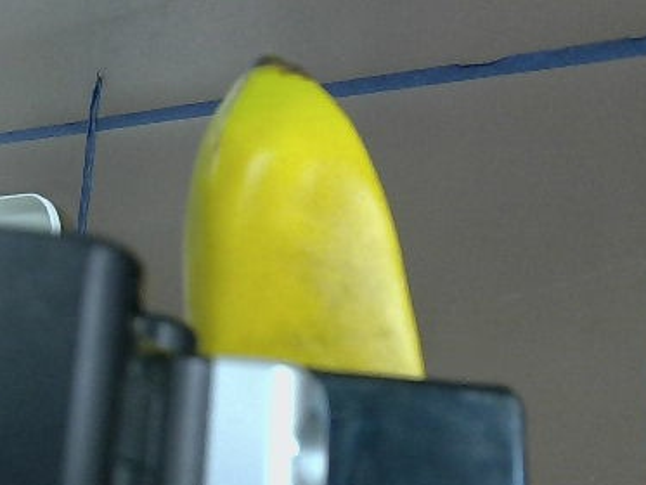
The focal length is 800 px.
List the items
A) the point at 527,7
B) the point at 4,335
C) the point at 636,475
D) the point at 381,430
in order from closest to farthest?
the point at 4,335, the point at 381,430, the point at 636,475, the point at 527,7

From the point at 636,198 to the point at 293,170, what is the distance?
30.1cm

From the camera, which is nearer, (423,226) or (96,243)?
(96,243)

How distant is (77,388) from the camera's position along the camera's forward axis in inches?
3.15

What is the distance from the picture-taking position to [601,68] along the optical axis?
0.408 m

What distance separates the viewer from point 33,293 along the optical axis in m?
0.081

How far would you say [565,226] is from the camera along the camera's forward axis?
402 mm

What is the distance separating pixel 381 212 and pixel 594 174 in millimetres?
296

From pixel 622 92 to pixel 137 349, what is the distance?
36.0cm

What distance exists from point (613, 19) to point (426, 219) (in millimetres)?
130

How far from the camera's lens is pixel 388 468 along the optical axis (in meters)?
0.101

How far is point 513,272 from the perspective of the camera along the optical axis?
411 millimetres

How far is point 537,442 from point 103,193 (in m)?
0.351

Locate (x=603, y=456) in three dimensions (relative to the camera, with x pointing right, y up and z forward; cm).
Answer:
(12.8, -9.8, 37.4)

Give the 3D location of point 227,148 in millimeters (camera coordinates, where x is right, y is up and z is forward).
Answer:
(-15, 15, 130)

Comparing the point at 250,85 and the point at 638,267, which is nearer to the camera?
the point at 250,85

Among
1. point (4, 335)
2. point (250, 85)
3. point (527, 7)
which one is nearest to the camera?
point (4, 335)

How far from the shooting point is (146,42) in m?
0.580

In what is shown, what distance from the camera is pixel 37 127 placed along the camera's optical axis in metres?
0.633

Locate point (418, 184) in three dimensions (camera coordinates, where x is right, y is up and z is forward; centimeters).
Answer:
(5.1, 3.1, 44.8)

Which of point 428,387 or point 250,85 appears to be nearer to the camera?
point 428,387

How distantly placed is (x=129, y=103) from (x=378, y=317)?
19.47 inches

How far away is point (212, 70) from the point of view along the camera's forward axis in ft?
1.777
